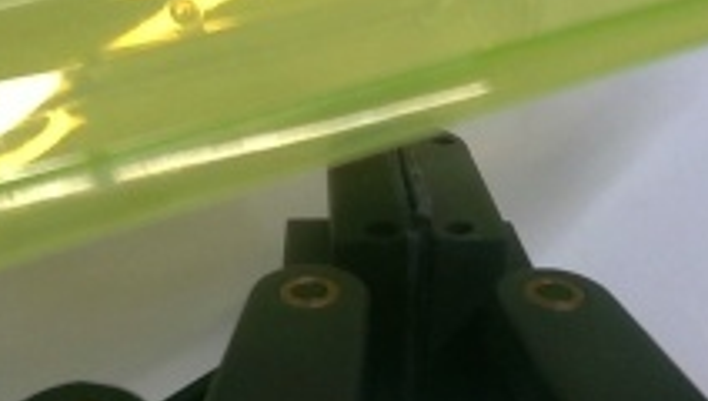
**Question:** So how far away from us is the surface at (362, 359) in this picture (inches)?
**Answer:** ~2.6 in

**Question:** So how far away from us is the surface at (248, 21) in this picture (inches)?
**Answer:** ~4.8 in

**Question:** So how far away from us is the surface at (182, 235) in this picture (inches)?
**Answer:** ~4.2 in

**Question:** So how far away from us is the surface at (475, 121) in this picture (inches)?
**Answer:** ~5.3 in

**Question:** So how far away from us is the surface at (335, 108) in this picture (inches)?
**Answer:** ~4.8 in

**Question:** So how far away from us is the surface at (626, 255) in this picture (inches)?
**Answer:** ~5.7 in

